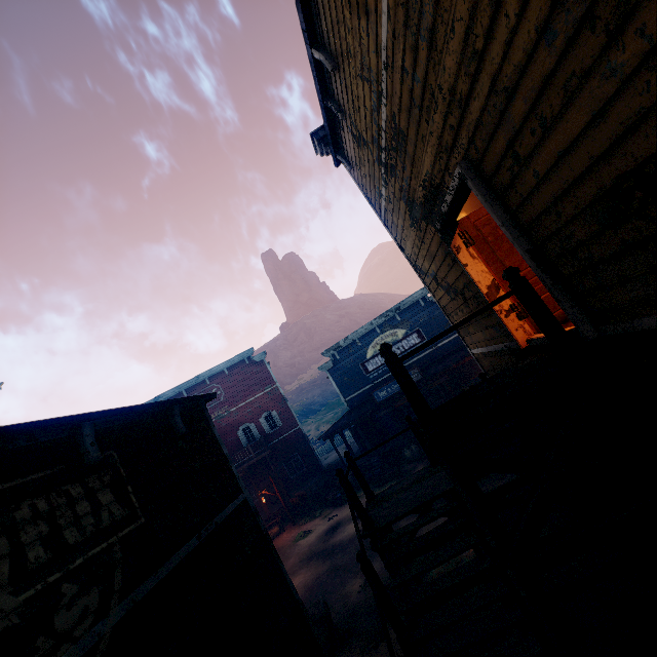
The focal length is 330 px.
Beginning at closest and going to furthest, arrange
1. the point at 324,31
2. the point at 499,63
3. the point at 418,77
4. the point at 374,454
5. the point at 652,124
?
1. the point at 652,124
2. the point at 499,63
3. the point at 418,77
4. the point at 324,31
5. the point at 374,454

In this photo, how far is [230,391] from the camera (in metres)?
27.7

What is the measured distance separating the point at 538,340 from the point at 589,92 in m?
3.20

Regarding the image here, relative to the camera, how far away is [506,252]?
516cm

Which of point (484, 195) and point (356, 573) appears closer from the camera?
point (484, 195)

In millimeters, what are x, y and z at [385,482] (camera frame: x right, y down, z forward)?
(3228, 8752, 18609)

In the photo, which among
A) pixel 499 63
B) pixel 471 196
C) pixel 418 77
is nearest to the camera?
pixel 499 63

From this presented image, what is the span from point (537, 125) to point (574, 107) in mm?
360

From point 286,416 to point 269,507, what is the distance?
22.7 feet

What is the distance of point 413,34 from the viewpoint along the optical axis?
332cm

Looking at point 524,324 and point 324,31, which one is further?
point 324,31

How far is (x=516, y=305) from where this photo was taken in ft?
16.3

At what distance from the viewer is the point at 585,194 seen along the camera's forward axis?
8.30 ft

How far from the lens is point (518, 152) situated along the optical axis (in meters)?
2.92

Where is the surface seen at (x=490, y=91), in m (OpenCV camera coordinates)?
(1.39, -2.04, 2.83)

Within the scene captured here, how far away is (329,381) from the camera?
221 feet

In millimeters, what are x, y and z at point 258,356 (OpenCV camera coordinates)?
(-6118, 2456, 28578)

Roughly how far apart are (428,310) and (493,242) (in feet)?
59.3

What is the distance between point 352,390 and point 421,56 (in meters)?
22.2

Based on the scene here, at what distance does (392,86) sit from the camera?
430 cm

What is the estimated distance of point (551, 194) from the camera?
2838mm

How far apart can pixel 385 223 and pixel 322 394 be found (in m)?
58.0

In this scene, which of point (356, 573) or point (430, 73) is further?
point (356, 573)
